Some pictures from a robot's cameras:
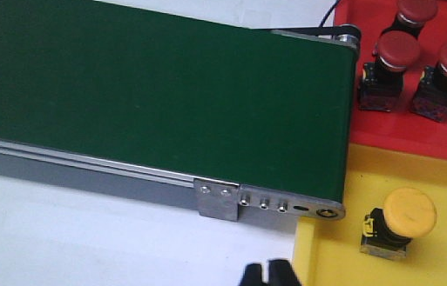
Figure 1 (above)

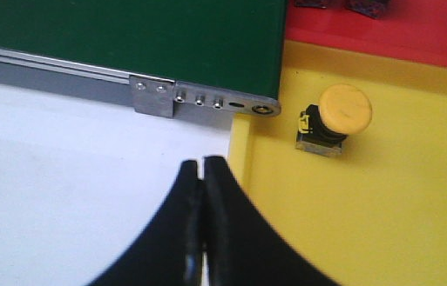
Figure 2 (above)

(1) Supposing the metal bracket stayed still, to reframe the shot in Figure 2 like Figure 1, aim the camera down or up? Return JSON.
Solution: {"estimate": "up"}
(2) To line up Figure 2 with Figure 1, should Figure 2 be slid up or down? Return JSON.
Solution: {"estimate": "down"}
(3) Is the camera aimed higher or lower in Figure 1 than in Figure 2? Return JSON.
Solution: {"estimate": "higher"}
